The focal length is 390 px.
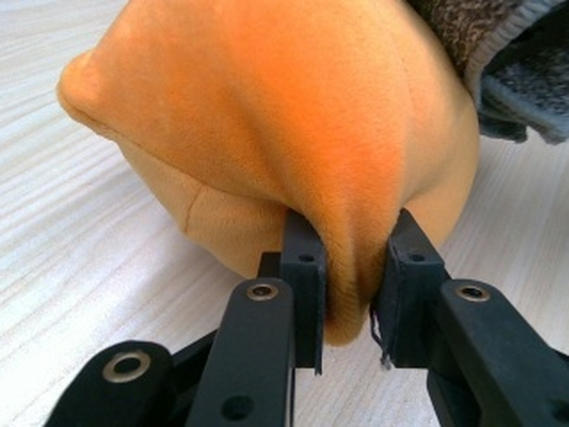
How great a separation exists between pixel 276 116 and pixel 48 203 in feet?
0.475

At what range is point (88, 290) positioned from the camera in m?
0.154

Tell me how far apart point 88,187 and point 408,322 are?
0.540ft

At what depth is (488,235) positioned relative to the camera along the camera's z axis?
0.194 meters

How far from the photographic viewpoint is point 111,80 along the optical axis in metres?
0.095

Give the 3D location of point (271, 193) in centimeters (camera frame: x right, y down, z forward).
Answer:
(-0.3, -0.5, 9.2)

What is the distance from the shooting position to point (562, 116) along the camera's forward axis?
0.429 ft

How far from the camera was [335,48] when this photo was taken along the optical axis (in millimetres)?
74

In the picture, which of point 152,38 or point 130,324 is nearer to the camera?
point 152,38

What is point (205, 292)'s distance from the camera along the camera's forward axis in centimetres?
15.8

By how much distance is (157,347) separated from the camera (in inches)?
2.49

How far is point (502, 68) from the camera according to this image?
0.140 metres

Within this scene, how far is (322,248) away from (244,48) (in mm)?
50

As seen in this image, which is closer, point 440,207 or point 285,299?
point 285,299

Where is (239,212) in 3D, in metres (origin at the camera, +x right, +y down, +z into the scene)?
(-0.012, 0.000, 0.104)

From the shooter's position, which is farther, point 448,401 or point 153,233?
point 153,233

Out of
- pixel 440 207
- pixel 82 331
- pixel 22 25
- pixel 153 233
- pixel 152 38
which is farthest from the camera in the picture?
pixel 22 25

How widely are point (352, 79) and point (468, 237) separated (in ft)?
0.481

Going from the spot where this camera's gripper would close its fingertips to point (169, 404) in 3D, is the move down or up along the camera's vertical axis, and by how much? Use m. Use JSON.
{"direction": "down", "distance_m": 0.022}

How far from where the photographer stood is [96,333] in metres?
0.143

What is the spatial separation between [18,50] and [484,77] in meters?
0.275

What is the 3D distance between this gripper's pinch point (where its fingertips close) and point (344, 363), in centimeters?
5.9

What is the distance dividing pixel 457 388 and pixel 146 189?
163mm

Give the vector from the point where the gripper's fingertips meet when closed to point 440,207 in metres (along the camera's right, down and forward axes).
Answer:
(0.031, -0.009, 0.005)

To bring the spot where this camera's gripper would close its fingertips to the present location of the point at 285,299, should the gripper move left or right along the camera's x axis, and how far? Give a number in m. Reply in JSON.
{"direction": "left", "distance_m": 0.017}

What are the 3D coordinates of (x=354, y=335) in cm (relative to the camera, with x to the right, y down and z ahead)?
(1.7, 3.0, 9.3)

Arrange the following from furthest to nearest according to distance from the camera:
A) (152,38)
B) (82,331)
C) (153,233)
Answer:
1. (153,233)
2. (82,331)
3. (152,38)
